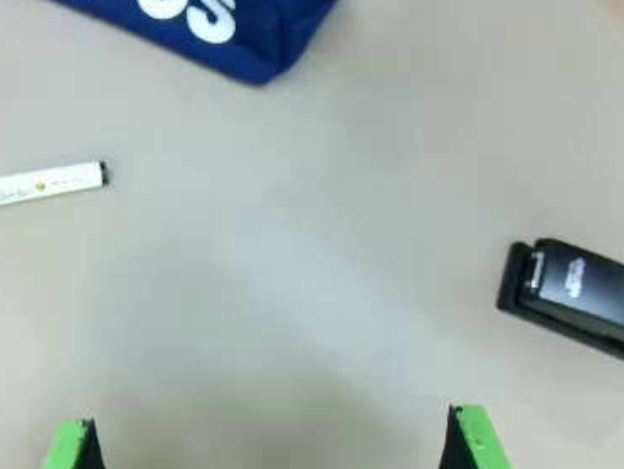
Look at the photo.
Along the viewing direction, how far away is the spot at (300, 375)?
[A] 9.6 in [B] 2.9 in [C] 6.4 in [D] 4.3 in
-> A
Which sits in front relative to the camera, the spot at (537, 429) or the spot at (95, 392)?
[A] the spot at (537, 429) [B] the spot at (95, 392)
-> B
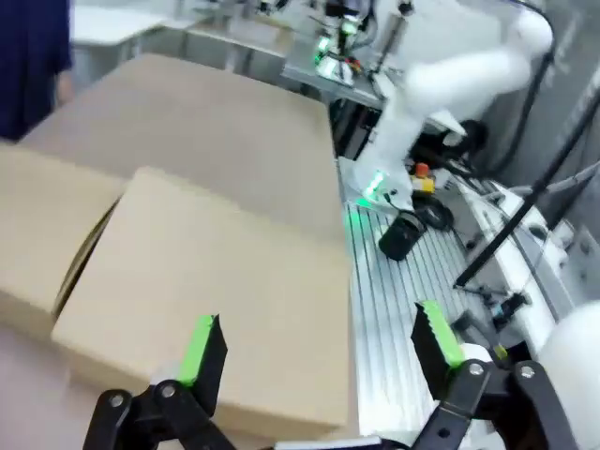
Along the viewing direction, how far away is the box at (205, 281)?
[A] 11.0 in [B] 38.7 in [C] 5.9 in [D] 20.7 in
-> A
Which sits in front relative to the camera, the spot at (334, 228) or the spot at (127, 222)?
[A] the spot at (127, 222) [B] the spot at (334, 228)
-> A
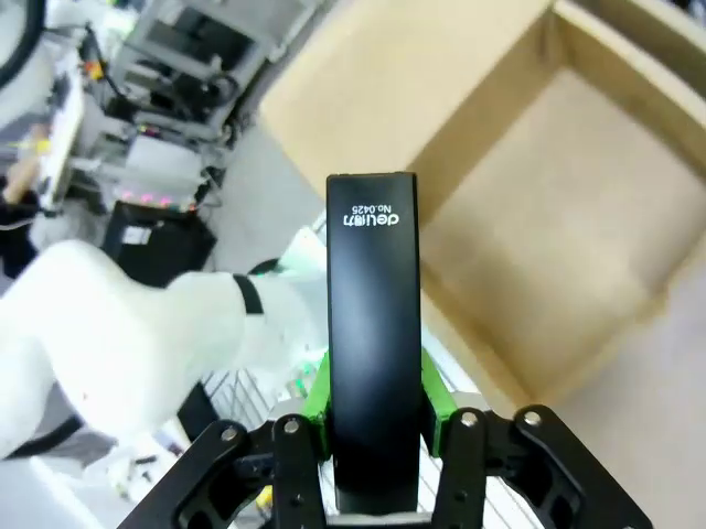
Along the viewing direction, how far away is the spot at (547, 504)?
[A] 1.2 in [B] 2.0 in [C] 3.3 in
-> C
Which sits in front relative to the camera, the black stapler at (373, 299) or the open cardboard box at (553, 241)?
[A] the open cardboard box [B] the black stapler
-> B
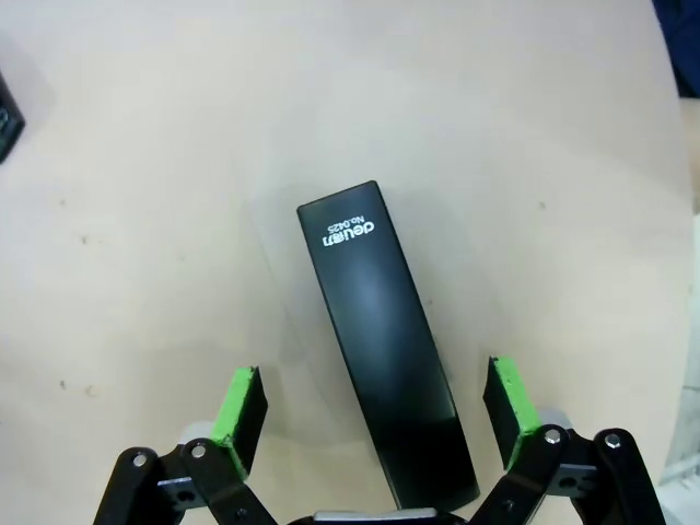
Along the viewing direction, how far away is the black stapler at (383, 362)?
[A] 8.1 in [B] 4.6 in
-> B
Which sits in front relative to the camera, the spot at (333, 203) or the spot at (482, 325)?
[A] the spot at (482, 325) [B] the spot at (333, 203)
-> B
